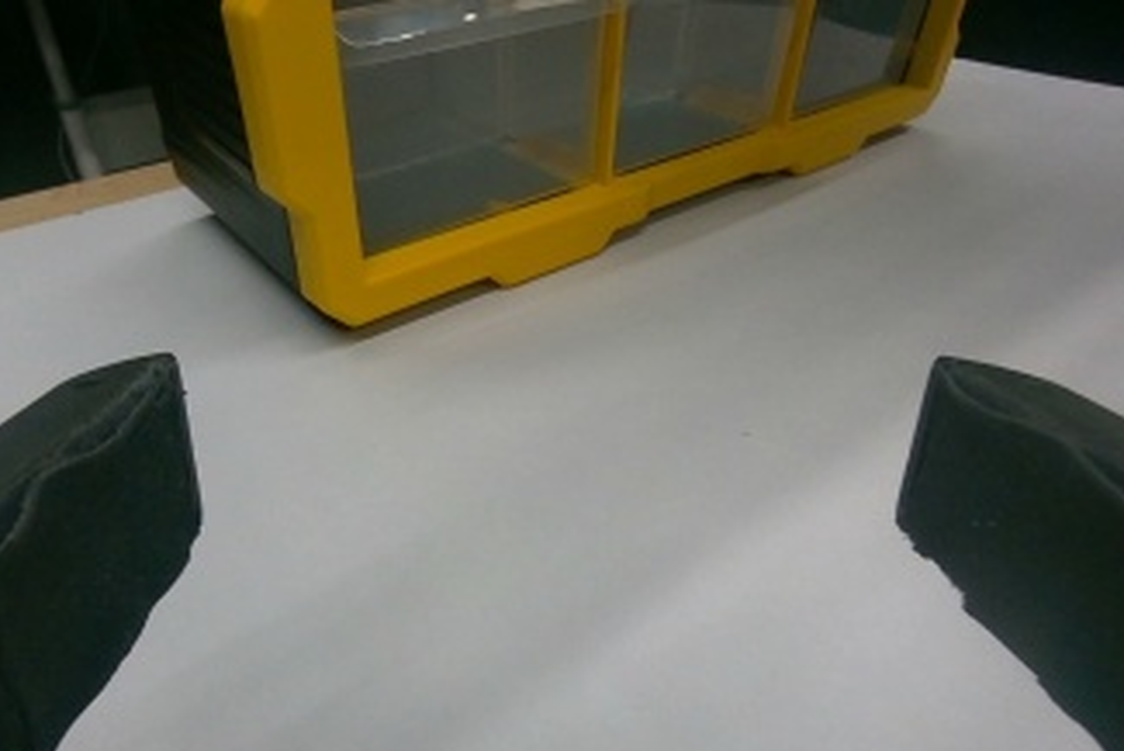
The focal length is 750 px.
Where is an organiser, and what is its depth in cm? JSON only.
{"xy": [423, 147], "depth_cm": 26.1}
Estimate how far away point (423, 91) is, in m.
0.25
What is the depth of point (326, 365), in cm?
25.9
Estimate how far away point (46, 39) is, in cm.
115.0
